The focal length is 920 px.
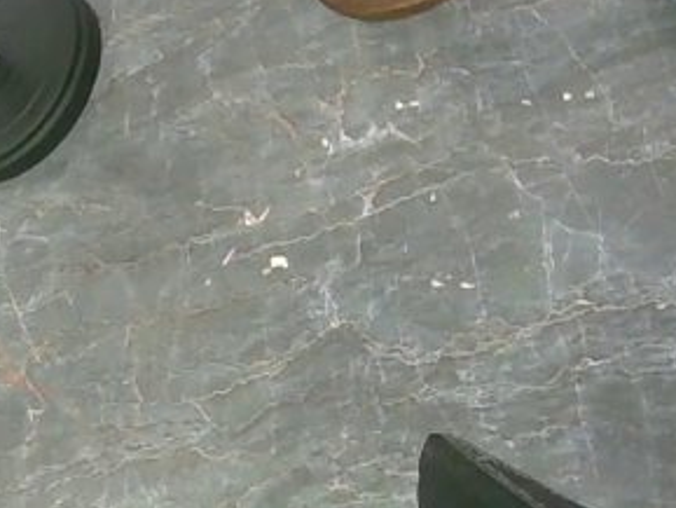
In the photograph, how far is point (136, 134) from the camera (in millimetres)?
414

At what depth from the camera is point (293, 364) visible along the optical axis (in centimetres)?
34.1

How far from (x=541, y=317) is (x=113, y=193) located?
19.8 cm

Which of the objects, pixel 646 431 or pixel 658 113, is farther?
pixel 658 113

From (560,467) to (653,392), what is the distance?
35mm

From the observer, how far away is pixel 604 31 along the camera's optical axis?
340mm

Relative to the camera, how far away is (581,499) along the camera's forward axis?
28.7cm

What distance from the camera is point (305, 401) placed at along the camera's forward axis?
333mm

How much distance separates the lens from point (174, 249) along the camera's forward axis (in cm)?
38.2

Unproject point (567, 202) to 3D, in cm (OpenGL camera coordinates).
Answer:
(7.4, 1.6, -32.2)

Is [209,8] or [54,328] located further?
[209,8]

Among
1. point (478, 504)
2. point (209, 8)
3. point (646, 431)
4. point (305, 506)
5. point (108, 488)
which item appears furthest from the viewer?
point (209, 8)

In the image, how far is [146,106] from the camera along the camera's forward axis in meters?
0.419

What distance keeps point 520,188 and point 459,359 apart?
0.063 meters

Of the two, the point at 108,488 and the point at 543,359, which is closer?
the point at 543,359

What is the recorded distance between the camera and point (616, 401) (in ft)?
0.962

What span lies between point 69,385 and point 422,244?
6.36 inches

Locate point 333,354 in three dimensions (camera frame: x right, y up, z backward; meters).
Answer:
(-0.002, -0.037, -0.336)

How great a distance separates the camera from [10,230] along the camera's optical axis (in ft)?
1.402

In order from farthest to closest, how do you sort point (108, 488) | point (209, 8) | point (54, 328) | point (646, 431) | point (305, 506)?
point (209, 8)
point (54, 328)
point (108, 488)
point (305, 506)
point (646, 431)

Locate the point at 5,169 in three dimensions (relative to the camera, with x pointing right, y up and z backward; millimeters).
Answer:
(-162, 42, -434)

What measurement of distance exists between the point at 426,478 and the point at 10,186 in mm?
347

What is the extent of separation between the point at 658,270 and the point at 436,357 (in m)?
0.073
